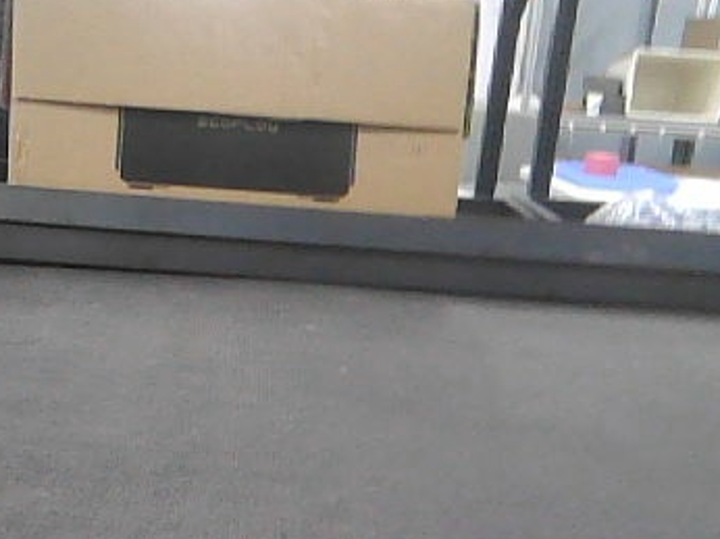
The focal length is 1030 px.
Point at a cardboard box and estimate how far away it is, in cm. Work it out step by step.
Location: (186, 88)
Endpoints: (13, 75), (464, 109)
Span in the image = sqrt((464 - 13)^2 + (109 - 75)^2) = 452 px
True span: about 45.2 cm
Depth = focal length * true span / span in the image = 1030 * 45.2 / 452 = 103.0 cm
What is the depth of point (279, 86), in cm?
102.7
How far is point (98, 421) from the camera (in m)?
0.642
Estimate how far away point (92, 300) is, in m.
0.932
